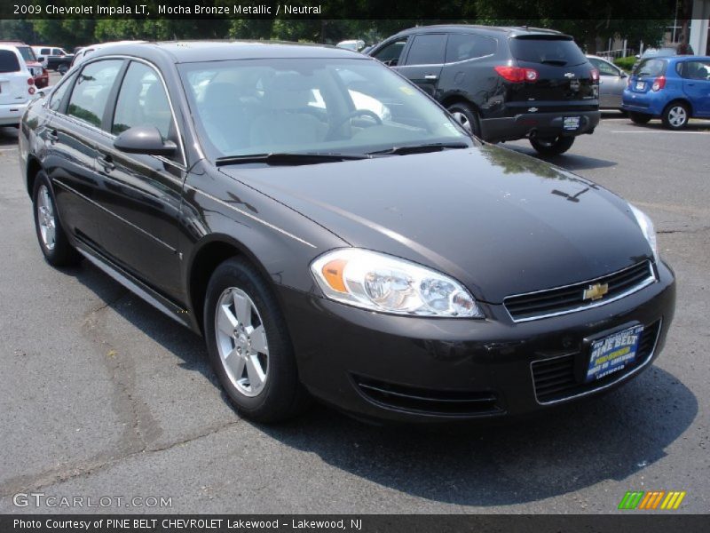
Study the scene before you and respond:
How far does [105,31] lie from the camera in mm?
69438

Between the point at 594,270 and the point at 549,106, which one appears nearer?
the point at 594,270

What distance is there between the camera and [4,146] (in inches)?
561

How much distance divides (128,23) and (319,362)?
66783 mm

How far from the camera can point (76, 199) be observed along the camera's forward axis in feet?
17.5

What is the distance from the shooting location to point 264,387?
139 inches

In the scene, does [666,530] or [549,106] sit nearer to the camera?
[666,530]

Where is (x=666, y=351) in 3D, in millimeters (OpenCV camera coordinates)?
(1727, 470, 4516)

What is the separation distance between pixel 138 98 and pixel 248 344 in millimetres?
1919

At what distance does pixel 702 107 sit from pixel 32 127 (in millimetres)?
13458

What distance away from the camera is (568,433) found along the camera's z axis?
11.8 ft

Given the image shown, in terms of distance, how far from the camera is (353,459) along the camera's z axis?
3416 millimetres

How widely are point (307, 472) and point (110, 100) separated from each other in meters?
2.89

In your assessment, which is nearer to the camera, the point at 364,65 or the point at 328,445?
the point at 328,445

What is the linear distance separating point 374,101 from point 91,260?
2129 millimetres

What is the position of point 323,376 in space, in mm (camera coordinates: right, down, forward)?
(-125, 433, 3217)

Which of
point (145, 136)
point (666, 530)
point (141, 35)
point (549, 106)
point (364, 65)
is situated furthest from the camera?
point (141, 35)

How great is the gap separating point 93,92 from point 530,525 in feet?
13.2

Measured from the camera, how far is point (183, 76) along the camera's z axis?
14.4ft

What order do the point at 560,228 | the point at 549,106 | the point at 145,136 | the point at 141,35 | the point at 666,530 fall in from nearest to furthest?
the point at 666,530
the point at 560,228
the point at 145,136
the point at 549,106
the point at 141,35

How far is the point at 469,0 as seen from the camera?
109 ft

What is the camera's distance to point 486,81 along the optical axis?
34.9ft

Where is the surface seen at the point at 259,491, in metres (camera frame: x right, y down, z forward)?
(-0.37, 0.88, 3.18)
